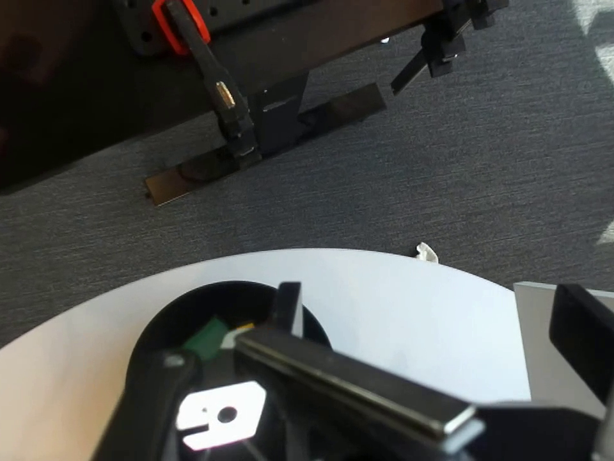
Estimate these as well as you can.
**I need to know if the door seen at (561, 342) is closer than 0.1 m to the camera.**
no

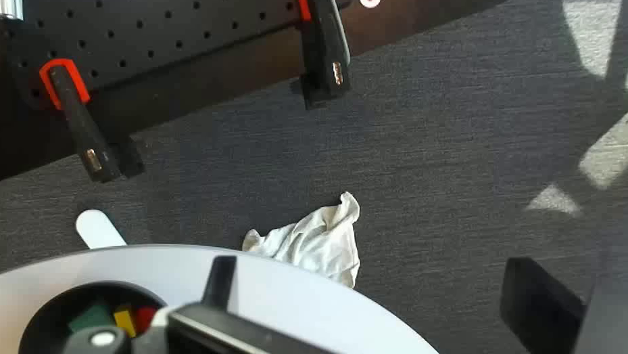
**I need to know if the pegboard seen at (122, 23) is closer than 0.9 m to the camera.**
yes

